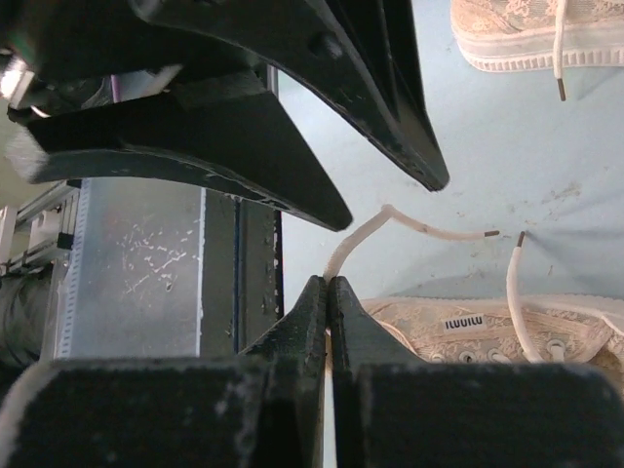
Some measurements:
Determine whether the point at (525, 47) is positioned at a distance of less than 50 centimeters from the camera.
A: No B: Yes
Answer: B: Yes
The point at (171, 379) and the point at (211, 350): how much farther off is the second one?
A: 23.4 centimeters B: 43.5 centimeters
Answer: B: 43.5 centimeters
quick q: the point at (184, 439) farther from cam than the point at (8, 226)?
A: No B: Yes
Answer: A: No
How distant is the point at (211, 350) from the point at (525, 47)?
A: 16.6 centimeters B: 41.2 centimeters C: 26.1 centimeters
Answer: B: 41.2 centimeters
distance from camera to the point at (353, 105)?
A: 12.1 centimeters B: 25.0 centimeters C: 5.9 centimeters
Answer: A: 12.1 centimeters
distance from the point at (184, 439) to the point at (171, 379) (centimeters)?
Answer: 0.5 centimeters
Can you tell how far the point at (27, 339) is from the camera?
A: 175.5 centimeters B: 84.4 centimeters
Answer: B: 84.4 centimeters
